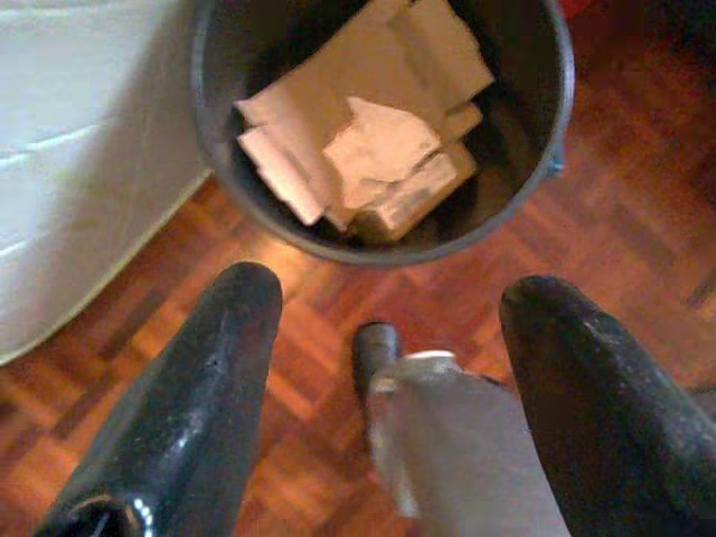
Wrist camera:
From pixel x=489, y=74, how far is pixel x=290, y=395? Use centimeters. A rough figure will do. Leave out the unit.
Answer:
48
Checking: how far is pixel x=328, y=359 from my camera right now? Use centimeters. A rough figure will do. Leave out the unit.
Answer:
64
please estimate depth for pixel x=290, y=395
Use centimeters. A rough figure will do. Leave out the unit.
Answer:
64
For this photo, is pixel x=464, y=356 or pixel x=278, y=123 closer to the camera?
Answer:
pixel x=278, y=123
Estimate the camera's range to pixel x=549, y=379. Use centimeters. A rough figure will do. Leave out the unit.
Answer:
8
